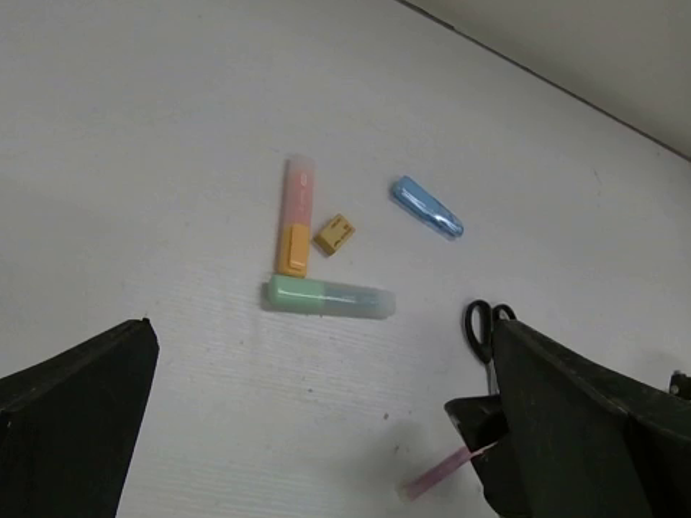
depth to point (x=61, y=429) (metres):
0.10
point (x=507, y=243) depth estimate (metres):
0.61
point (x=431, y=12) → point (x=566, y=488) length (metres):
0.71
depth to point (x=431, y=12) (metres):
0.71
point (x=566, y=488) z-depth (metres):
0.10
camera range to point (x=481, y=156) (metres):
0.64
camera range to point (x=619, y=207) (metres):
0.74
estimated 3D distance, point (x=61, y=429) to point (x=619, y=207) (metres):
0.77
